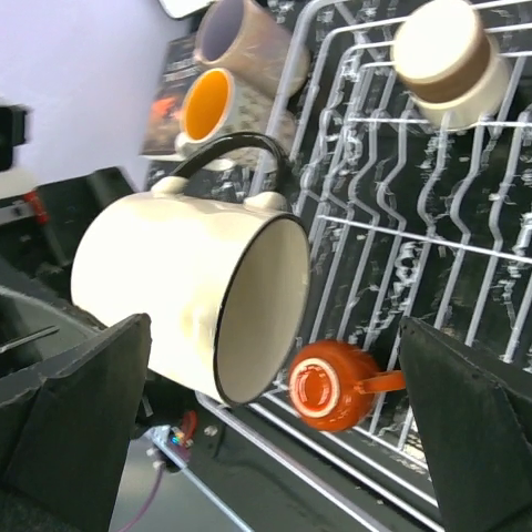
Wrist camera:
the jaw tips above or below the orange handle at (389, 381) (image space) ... above
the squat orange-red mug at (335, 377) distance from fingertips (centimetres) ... 23.5
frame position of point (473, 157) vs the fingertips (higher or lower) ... higher
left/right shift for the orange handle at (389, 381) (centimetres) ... right: 9.7
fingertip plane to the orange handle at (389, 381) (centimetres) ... 8.1
